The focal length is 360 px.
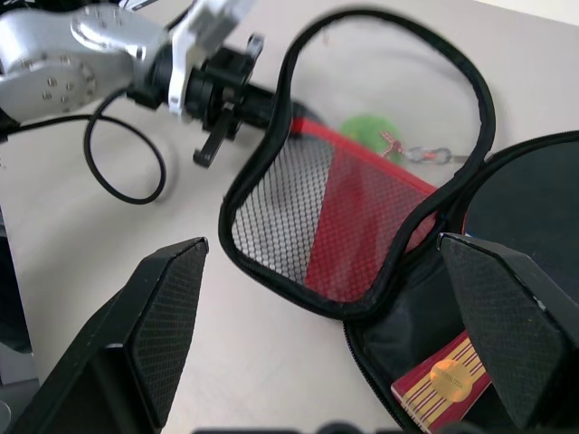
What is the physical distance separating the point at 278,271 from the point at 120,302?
18.9 centimetres

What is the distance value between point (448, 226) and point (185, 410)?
9.04 inches

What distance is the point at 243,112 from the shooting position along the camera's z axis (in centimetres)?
28.8

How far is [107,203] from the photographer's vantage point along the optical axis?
1.096 feet

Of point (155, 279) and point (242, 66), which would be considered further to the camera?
point (242, 66)

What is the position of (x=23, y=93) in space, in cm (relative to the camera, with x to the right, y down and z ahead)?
(-16.5, -7.8, 22.3)

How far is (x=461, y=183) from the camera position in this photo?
0.879 ft

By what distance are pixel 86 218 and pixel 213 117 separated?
0.158m

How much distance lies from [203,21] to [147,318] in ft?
0.807

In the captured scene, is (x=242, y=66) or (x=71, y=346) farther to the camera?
(x=242, y=66)

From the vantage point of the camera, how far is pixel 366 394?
0.787 feet

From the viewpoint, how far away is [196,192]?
0.322m

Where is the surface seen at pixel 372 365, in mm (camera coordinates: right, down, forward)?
(55, 95, 225)

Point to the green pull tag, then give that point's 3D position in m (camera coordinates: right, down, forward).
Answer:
[371,136], at (0.077, -0.071, 0.316)

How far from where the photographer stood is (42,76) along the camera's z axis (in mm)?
222

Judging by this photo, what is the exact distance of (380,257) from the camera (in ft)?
0.832

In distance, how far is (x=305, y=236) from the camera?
26.2 centimetres

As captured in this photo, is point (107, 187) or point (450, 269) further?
point (107, 187)
